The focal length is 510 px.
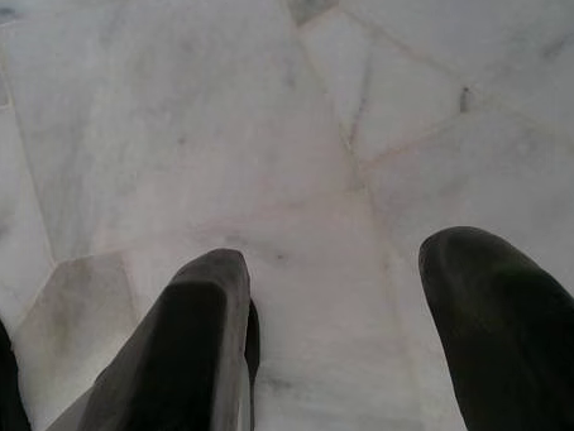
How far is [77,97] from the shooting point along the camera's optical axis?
25.49 inches

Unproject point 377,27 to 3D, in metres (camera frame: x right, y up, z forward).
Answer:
(0.113, 0.238, 0.661)

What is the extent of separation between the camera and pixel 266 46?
0.657 meters

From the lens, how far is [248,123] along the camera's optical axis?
2.139 ft

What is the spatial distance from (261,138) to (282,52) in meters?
0.113

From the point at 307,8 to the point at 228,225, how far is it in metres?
0.294

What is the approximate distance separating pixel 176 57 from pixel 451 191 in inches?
15.25

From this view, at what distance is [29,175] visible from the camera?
64.0 centimetres

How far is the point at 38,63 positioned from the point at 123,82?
0.113 m

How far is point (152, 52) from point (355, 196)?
0.318 m

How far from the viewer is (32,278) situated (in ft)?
2.079

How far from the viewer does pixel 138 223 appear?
642 millimetres

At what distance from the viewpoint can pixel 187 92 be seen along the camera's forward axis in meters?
0.652

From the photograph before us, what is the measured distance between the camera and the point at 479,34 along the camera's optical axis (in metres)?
0.665

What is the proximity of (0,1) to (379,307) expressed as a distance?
0.624m

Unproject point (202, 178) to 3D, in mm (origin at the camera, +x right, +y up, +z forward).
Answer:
(-107, 46, 647)

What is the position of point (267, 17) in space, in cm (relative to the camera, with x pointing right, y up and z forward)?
(-2.6, 25.2, 65.9)

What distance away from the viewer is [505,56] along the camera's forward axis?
2.181 feet
